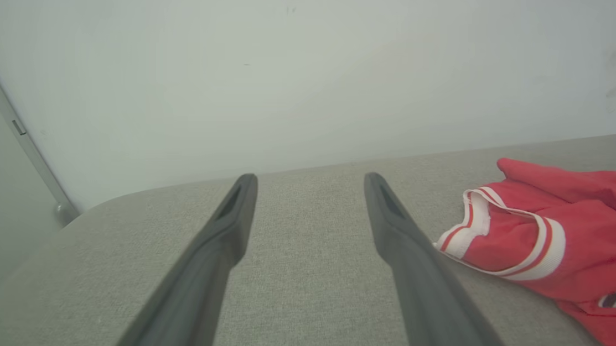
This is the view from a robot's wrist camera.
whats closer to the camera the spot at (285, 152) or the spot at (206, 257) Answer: the spot at (206, 257)
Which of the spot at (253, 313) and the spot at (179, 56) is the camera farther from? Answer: the spot at (179, 56)
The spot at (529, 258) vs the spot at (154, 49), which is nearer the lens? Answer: the spot at (529, 258)
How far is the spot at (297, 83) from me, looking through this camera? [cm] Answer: 58.2 cm
